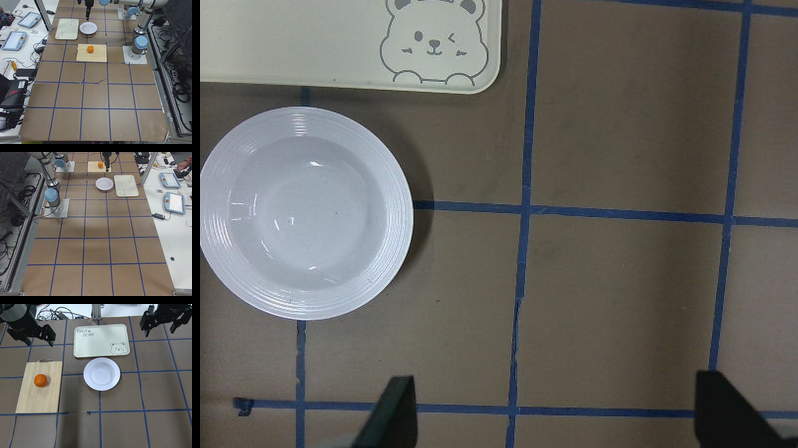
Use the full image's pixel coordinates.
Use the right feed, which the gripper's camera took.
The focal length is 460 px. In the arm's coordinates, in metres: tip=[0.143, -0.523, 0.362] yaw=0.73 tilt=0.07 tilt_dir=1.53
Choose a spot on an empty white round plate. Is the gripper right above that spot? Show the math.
Empty white round plate: at (304, 213)
Where the gripper would land: (514, 256)
Gap right in the picture: about -0.228 m
Gap up in the picture: about 0.054 m
Picture right, in the arm's axes = (cos(yaw), sin(yaw)) = (cos(0.73), sin(0.73)) = (0.745, 0.667)
Picture up, in the arm's axes = (-sin(yaw), cos(yaw)) = (-0.667, 0.745)
Move = gap right * picture right + gap up * picture up = -0.228 * (0.745, 0.667) + 0.054 * (-0.667, 0.745) = (-0.206, -0.112) m
Target = tip + move = (0.143, -0.523) + (-0.206, -0.112) = (-0.063, -0.635) m
Length of the move = sqrt((-0.206)^2 + (-0.112)^2) = 0.234 m
Lined up (within 0.02 m)? 0.234 >= 0.02, so no
